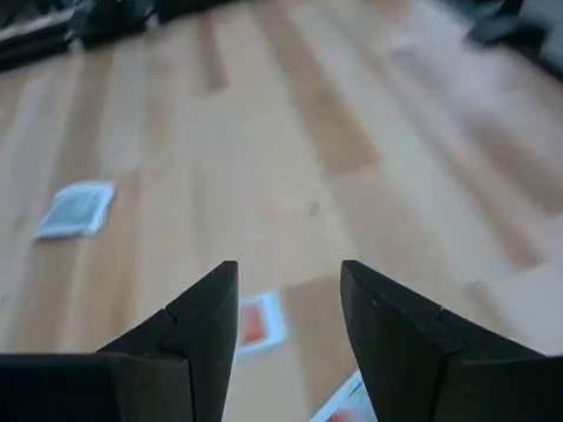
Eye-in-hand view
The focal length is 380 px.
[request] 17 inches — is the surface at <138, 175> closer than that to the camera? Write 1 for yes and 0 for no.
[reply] 1
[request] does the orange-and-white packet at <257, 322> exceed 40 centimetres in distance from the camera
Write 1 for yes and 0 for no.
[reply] 0
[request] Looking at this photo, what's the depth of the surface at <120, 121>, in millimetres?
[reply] 360 millimetres
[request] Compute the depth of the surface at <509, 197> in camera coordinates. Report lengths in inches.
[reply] 9.0 inches
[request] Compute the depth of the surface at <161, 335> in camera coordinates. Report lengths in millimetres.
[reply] 62 millimetres
